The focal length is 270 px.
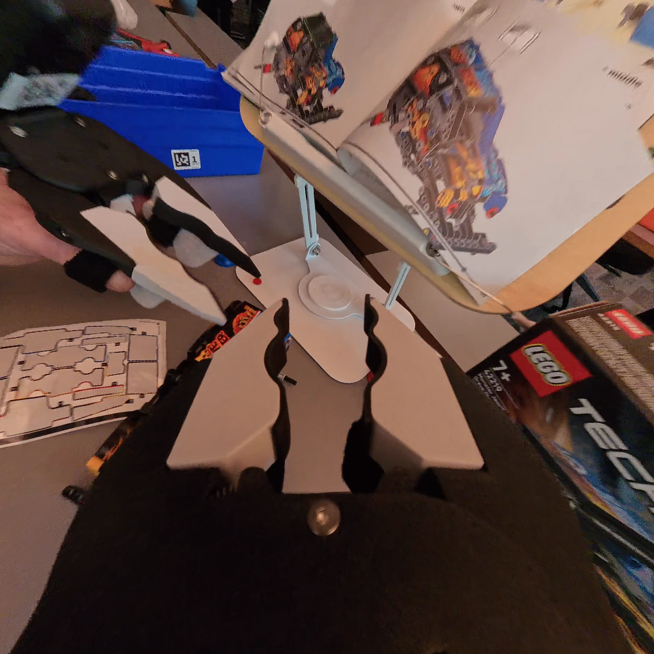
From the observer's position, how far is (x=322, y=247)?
0.434 meters

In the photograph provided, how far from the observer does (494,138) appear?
0.162 m

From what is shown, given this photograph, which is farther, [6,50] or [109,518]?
[6,50]

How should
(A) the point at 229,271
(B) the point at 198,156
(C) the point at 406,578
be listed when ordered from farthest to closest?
(B) the point at 198,156, (A) the point at 229,271, (C) the point at 406,578

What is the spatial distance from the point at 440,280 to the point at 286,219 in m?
0.333

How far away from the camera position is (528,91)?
0.156 metres

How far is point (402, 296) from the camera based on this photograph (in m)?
0.423

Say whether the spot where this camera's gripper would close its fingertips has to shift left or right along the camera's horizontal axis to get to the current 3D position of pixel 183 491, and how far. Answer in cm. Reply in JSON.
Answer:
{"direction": "left", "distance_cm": 3.0}

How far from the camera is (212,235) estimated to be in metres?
0.220

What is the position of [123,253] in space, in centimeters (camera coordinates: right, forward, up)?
(-12.3, 16.6, 4.4)

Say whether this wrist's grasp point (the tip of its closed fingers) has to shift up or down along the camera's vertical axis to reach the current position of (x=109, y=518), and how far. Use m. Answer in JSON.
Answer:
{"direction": "down", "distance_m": 0.051}

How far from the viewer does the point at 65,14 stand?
0.112 m

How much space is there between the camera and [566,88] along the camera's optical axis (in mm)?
156

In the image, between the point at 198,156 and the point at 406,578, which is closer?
the point at 406,578

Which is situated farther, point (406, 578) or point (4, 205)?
point (4, 205)

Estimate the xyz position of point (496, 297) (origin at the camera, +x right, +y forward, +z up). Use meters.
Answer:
(0.118, 0.190, 0.021)

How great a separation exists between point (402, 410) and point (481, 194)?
16.0cm

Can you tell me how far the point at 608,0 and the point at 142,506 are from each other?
35.3cm

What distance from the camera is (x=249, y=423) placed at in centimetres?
7.0

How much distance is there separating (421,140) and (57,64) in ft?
0.637

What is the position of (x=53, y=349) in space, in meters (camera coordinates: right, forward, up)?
(-0.250, 0.251, -0.021)

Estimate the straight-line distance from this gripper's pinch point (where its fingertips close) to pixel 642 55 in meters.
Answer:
0.248

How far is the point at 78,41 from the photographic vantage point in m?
0.128

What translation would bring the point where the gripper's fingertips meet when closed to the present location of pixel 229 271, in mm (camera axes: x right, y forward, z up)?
(-129, 210, 58)

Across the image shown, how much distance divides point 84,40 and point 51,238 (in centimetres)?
10.8

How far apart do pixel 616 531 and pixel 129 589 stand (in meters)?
0.209

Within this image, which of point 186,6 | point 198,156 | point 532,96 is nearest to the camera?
point 532,96
